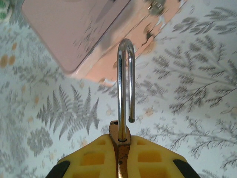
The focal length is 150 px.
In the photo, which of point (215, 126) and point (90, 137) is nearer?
point (215, 126)

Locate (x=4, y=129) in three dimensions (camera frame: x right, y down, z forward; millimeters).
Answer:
(-278, 97, 345)

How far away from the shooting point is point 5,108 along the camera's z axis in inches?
14.00

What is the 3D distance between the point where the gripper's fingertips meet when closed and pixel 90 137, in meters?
0.15

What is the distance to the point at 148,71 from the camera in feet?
0.68

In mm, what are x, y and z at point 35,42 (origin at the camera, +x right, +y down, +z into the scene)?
(-201, -111, 342)

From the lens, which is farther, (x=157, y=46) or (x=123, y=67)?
(x=157, y=46)

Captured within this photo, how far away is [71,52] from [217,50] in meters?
0.17

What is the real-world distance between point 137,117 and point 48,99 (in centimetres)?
19.2

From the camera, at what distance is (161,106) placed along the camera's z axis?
0.19 m

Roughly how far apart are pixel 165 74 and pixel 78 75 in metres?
0.11

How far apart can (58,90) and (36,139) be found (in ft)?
0.36

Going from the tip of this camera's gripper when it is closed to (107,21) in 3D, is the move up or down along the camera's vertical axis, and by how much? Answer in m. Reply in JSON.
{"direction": "up", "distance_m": 0.102}

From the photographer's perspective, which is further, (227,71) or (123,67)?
(227,71)

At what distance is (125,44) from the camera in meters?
0.08

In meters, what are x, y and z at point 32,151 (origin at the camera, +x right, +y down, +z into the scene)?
(-0.176, 0.126, 0.289)

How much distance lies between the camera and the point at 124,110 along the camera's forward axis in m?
0.08

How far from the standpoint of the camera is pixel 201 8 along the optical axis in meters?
0.19

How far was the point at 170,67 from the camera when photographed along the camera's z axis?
19.3cm

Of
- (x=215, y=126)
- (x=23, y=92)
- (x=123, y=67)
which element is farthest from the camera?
(x=23, y=92)

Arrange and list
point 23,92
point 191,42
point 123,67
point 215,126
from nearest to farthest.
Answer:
point 123,67 < point 215,126 < point 191,42 < point 23,92

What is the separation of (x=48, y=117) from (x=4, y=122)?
160mm

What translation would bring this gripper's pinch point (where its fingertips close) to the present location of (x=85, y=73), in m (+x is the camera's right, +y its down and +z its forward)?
(-0.039, -0.053, 0.071)

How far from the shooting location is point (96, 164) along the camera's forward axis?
0.07m

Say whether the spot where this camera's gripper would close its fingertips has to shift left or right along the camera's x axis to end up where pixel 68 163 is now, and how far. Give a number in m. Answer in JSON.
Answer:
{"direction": "left", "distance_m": 0.023}

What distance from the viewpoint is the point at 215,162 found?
0.511 ft

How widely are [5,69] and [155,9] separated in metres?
0.42
